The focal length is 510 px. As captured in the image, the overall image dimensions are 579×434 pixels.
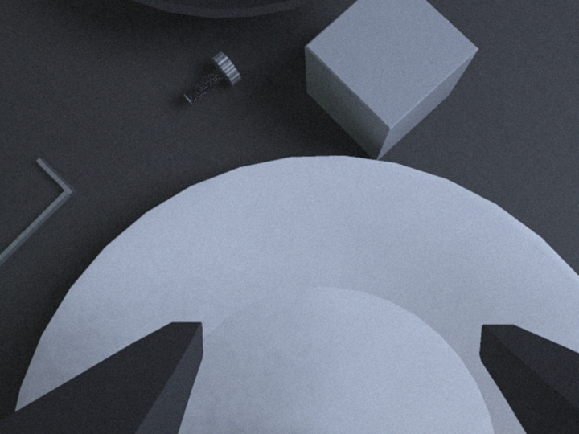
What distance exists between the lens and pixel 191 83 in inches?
7.62

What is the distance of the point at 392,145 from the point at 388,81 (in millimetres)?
35

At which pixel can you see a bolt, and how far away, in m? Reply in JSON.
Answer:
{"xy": [215, 77], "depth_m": 0.185}

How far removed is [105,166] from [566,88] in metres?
0.170

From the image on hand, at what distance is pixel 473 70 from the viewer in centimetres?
18.8

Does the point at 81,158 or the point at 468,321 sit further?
the point at 81,158

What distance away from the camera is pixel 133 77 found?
195 millimetres

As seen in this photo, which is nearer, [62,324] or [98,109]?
[62,324]

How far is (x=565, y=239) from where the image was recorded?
0.581ft

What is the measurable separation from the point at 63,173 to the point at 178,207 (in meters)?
0.055

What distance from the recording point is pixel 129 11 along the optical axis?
199mm

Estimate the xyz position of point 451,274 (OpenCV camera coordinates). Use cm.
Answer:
(5.3, 1.9, 16.7)

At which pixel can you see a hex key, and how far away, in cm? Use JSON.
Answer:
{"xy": [45, 214], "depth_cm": 18.6}

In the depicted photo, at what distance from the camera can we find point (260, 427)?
169 millimetres

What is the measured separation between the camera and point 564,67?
0.186 metres

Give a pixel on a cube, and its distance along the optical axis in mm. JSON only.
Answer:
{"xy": [384, 68], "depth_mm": 152}

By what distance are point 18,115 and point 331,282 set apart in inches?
5.27

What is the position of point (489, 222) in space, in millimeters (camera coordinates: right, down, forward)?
(63, 2, 162)

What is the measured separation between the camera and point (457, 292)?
0.167 metres
